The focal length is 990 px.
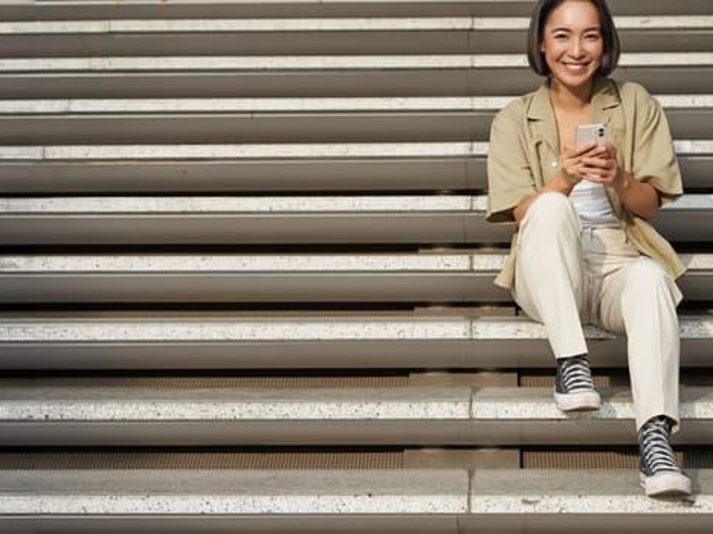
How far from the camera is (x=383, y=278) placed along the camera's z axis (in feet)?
8.32

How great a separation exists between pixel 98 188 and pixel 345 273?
0.85 metres

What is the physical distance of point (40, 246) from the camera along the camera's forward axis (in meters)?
2.89

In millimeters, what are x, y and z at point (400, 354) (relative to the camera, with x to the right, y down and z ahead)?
(109, 214, 2411)

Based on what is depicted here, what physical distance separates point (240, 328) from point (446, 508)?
2.30 feet

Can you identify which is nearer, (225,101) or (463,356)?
(463,356)

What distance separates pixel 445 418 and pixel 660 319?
1.79 feet

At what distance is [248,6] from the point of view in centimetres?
354

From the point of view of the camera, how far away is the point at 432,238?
270 centimetres

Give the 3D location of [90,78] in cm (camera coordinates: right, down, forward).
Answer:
(-84, -60, 330)

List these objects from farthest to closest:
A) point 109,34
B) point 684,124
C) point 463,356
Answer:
point 109,34
point 684,124
point 463,356

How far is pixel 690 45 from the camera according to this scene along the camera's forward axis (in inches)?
127

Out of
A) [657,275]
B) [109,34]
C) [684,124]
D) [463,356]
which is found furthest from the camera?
[109,34]

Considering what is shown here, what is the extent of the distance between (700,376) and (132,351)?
1392mm

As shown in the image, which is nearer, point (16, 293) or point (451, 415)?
point (451, 415)

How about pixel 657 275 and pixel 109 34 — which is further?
pixel 109 34

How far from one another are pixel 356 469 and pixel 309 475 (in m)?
0.11

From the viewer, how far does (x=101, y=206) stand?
2.80m

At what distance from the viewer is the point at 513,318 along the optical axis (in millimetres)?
2403

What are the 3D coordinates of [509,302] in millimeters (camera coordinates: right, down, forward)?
(392, 93, 2517)

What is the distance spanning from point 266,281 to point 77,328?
0.46m

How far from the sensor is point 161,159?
9.65 ft

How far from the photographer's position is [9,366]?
258 cm
